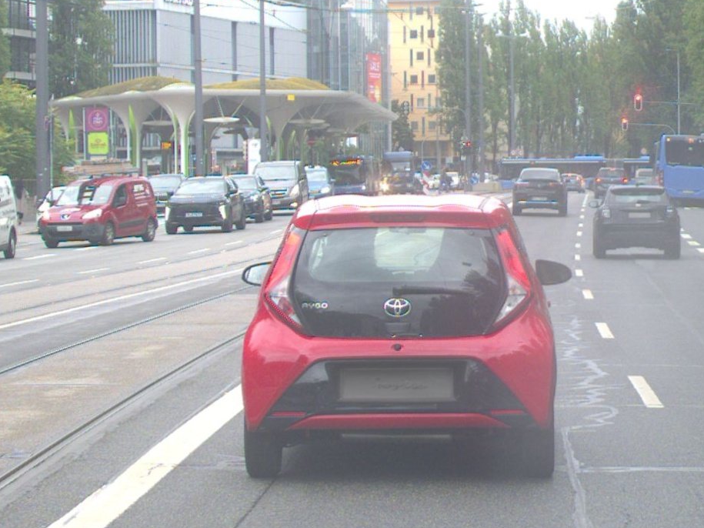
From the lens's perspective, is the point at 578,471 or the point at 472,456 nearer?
the point at 472,456

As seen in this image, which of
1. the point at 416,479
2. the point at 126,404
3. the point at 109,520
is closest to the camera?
the point at 109,520

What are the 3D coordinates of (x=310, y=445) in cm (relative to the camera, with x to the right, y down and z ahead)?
(-21, 89, 1310)

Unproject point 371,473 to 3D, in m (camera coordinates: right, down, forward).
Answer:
(0.10, 1.09, 13.87)

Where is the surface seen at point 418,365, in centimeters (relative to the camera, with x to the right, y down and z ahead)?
(32, 49, 1282)

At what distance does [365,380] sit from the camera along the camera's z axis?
1274 cm

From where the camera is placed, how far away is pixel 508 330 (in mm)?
12888

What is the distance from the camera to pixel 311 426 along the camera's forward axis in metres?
12.8

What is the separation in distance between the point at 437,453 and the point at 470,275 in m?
0.92

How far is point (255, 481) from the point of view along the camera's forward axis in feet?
44.5

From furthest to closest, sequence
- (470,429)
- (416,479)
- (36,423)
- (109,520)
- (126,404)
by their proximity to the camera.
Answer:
(126,404) > (36,423) > (416,479) > (470,429) > (109,520)

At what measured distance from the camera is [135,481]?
13.5 m

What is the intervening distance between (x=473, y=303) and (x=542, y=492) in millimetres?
1008

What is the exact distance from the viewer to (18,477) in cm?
1389

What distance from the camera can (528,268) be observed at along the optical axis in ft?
42.5

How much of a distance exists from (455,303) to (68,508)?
2098mm

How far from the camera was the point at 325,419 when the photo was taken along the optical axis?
1282 centimetres

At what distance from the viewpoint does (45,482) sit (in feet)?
44.5

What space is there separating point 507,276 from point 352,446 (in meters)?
1.25

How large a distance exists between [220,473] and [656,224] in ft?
131

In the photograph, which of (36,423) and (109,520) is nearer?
(109,520)

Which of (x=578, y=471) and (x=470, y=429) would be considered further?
(x=578, y=471)

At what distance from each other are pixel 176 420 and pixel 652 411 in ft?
10.8
